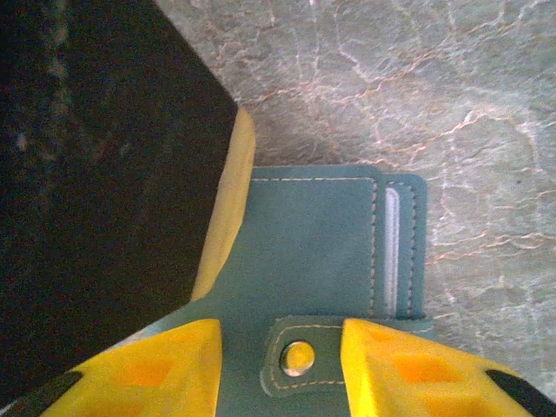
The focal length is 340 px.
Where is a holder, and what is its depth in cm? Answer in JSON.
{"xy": [313, 234], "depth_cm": 9.3}
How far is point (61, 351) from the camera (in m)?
0.041
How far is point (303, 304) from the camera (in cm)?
9.4
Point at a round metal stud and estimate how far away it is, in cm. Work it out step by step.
Location: (298, 357)
Edge pixels: (284, 372), (310, 345)
Span in the image = √((310 − 284)² + (372 − 345)²) = 37 px
Physical span ≈ 1.0 cm
Depth = focal length × physical span / span in the image = 340 × 1.0 / 37 = 9.2 cm
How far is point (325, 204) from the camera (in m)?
0.092
